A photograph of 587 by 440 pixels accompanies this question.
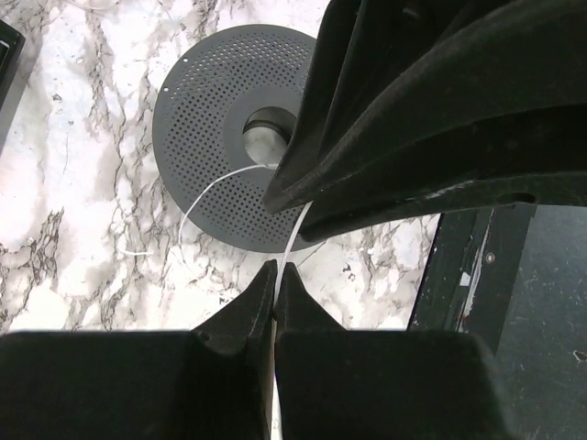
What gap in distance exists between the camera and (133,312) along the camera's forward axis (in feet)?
1.113

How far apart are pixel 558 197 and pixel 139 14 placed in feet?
1.293

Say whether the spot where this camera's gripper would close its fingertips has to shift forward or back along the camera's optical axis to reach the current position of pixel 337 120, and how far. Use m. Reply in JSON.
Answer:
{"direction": "back", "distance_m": 0.037}

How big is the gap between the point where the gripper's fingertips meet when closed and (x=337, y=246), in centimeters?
24.9

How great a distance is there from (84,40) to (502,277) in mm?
526

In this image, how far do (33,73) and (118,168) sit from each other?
111 mm

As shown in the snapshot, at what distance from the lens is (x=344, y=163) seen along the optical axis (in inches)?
3.95

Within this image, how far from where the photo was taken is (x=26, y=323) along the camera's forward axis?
1.039 feet

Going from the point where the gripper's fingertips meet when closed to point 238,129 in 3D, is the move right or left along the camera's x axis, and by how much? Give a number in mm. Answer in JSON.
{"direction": "left", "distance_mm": 42}

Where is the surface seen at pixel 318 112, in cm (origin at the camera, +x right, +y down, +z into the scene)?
(0.8, -4.0, 12.9)

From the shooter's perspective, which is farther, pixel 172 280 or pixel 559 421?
pixel 559 421

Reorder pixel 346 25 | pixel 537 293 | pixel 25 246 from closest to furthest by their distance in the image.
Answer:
1. pixel 346 25
2. pixel 25 246
3. pixel 537 293

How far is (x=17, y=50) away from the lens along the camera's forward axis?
29.9cm

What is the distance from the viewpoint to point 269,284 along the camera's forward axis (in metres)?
0.114

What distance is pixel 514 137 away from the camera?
82 millimetres

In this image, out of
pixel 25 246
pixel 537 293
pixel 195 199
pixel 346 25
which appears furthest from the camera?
pixel 537 293

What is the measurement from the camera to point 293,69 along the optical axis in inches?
12.48

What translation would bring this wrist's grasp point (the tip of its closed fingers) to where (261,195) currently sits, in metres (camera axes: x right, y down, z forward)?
(-0.023, -0.043, 0.157)

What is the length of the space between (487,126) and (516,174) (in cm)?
1.5

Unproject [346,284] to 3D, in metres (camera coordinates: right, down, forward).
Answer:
(0.054, 0.066, 0.395)

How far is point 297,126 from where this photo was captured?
0.437ft

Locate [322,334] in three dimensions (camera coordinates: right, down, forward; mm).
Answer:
(2, 10, 34)

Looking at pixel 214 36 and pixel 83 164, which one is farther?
pixel 83 164

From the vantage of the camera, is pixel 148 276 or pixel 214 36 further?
pixel 148 276

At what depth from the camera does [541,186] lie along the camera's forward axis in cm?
8.6

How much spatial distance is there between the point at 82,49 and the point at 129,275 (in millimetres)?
218

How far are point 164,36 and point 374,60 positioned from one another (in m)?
0.324
